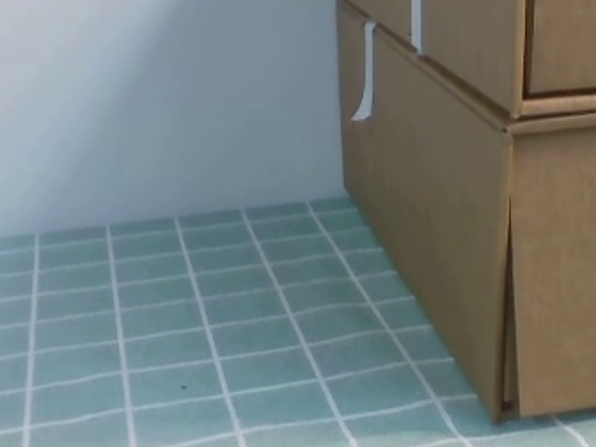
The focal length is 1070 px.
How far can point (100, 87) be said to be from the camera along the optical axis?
2.467 ft

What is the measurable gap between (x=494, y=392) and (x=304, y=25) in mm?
361

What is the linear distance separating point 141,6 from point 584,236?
39.1 cm

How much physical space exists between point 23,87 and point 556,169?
0.420 metres

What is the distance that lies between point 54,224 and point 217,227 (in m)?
0.119

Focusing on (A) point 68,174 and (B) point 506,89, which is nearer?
(B) point 506,89

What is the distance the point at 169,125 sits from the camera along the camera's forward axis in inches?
30.33

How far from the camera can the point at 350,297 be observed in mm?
637

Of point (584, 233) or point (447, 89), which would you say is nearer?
point (584, 233)

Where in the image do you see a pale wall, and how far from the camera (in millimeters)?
[52, 6], 727 millimeters

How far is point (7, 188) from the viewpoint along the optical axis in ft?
2.503

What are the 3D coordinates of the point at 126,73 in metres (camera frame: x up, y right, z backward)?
(0.104, -0.118, -0.752)

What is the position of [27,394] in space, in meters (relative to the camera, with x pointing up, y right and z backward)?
(-0.087, -0.137, -0.550)

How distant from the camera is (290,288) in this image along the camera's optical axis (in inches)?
25.73

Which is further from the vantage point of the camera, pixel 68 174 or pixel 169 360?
pixel 68 174

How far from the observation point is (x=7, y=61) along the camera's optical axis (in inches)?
28.90

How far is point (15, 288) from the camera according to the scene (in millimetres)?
678

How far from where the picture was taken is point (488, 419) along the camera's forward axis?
1.639ft
